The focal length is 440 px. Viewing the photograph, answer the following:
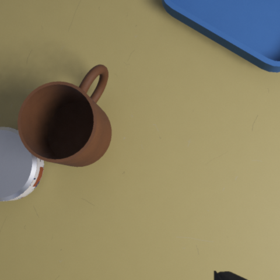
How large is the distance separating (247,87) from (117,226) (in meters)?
0.215

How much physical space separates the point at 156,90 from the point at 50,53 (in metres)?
0.138

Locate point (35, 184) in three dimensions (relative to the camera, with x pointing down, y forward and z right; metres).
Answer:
(0.052, 0.500, -0.121)

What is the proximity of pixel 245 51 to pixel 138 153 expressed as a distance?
16.1 centimetres

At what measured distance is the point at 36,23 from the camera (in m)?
0.535

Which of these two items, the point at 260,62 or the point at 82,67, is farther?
the point at 82,67

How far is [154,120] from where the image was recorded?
1.672 feet

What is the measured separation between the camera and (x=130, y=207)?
1.645 feet

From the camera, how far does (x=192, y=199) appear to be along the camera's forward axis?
49.7 cm

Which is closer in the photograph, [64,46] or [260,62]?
[260,62]

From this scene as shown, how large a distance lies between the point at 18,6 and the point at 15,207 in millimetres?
249

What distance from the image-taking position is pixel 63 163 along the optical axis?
439 mm

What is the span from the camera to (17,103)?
0.526m

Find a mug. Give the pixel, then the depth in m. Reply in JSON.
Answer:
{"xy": [66, 121], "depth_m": 0.514}

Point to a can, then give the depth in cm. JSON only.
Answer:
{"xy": [3, 165], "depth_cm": 48.4}

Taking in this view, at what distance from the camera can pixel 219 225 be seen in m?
0.491

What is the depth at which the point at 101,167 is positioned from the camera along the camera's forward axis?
0.509 metres

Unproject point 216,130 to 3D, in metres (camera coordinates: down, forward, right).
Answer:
(-0.011, 0.502, 0.086)
